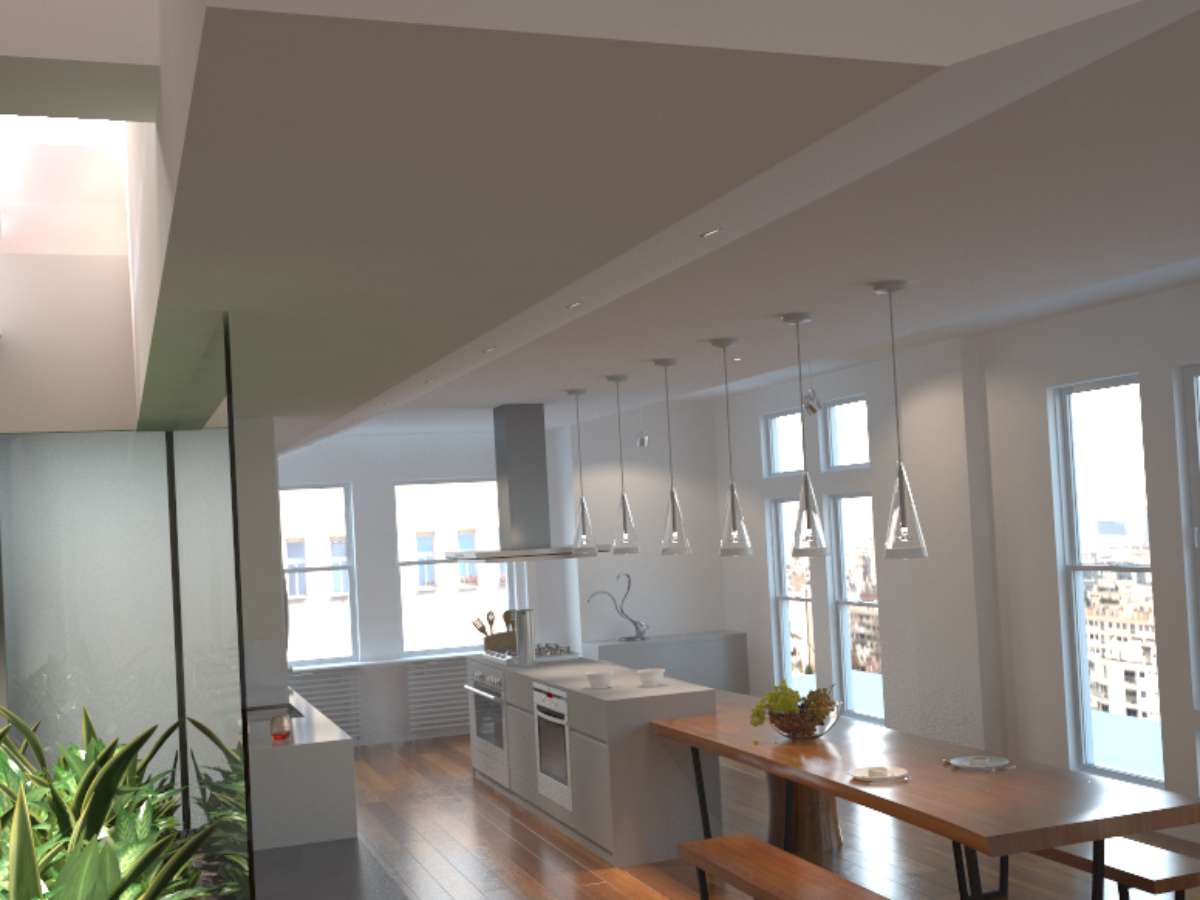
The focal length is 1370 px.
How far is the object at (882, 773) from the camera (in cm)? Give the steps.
Opposite edges: (850, 774), (908, 774)
Real span ~ 21.9 cm
Span in pixels = 908 - 850 = 58 px
Distance = focal length * real span / span in pixels = 1370 * 21.9 / 58 = 517.3 cm
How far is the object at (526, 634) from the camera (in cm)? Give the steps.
Opposite edges: (522, 608), (526, 666)
Real span ~ 36.8 cm
Span in pixels = sqrt((526 - 522)**2 + (666 - 608)**2) = 58 px
Distance = focal length * real span / span in pixels = 1370 * 36.8 / 58 = 869.2 cm
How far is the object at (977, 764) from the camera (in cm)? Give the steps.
Opposite edges: (947, 761), (1009, 764)
Real span ~ 24.3 cm
Span in pixels = sqrt((1009 - 947)**2 + (764 - 761)**2) = 62 px
Distance = focal length * real span / span in pixels = 1370 * 24.3 / 62 = 537.0 cm
